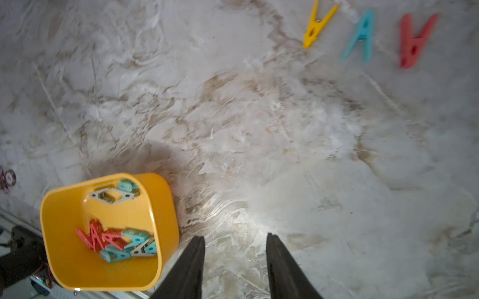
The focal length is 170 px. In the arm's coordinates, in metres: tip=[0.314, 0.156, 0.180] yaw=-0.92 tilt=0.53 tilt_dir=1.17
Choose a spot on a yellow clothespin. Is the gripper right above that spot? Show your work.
Yellow clothespin: pixel (315, 27)
Where the gripper would land: (268, 183)
Offset right in the picture ≈ 0.061 m
Offset up in the picture ≈ 0.197 m
Picture right, in the arm's axes = (cos(yaw), sin(yaw)) = (cos(-0.92), sin(-0.92)) = (0.606, -0.796)
Picture up, in the arm's axes = (-sin(yaw), cos(yaw)) = (0.796, 0.606)
Move = offset right * picture right + offset up * picture up = 0.061 * (0.606, -0.796) + 0.197 * (0.796, 0.606) = (0.194, 0.071) m
Target = tip + move = (0.314, 0.156) + (0.194, 0.071) = (0.508, 0.227) m
Length of the move = sqrt(0.194^2 + 0.071^2) = 0.207 m
Lined up (within 0.02 m)? 0.207 >= 0.02, so no
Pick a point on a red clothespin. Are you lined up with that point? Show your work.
Red clothespin: pixel (112, 236)
Where the gripper would land: (268, 183)
Offset right in the picture ≈ -0.293 m
Offset up in the picture ≈ -0.107 m
Picture right, in the arm's axes = (cos(yaw), sin(yaw)) = (cos(-0.92), sin(-0.92)) = (0.606, -0.796)
Picture up, in the arm's axes = (-sin(yaw), cos(yaw)) = (0.796, 0.606)
Move = offset right * picture right + offset up * picture up = -0.293 * (0.606, -0.796) + (-0.107) * (0.796, 0.606) = (-0.263, 0.168) m
Target = tip + move = (0.314, 0.156) + (-0.263, 0.168) = (0.051, 0.324) m
Length of the move = sqrt((-0.263)^2 + 0.168^2) = 0.312 m
Lined up (within 0.02 m)? 0.312 >= 0.02, so no
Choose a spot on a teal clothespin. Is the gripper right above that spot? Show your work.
Teal clothespin: pixel (363, 33)
Where the gripper would land: (268, 183)
Offset right in the picture ≈ 0.115 m
Offset up in the picture ≈ 0.181 m
Picture right, in the arm's axes = (cos(yaw), sin(yaw)) = (cos(-0.92), sin(-0.92)) = (0.606, -0.796)
Picture up, in the arm's axes = (-sin(yaw), cos(yaw)) = (0.796, 0.606)
Move = offset right * picture right + offset up * picture up = 0.115 * (0.606, -0.796) + 0.181 * (0.796, 0.606) = (0.214, 0.018) m
Target = tip + move = (0.314, 0.156) + (0.214, 0.018) = (0.528, 0.174) m
Length of the move = sqrt(0.214^2 + 0.018^2) = 0.215 m
Lined up (within 0.02 m)? 0.215 >= 0.02, so no
